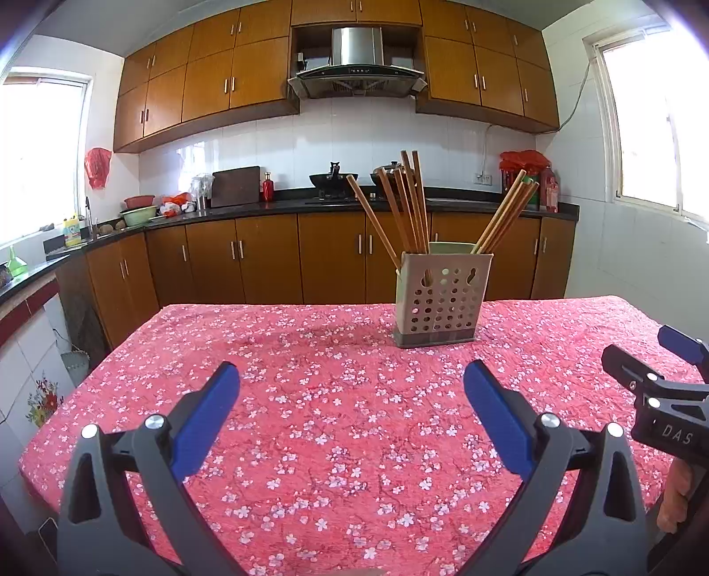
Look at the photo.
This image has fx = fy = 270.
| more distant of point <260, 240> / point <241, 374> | point <260, 240> |
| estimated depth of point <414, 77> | 1.30 m |
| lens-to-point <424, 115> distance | 1.76 m |
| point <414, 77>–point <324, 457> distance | 1.88 m |
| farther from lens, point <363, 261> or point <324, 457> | point <363, 261> |
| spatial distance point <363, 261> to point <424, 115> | 1.30 m |
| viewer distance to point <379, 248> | 1.54 m |
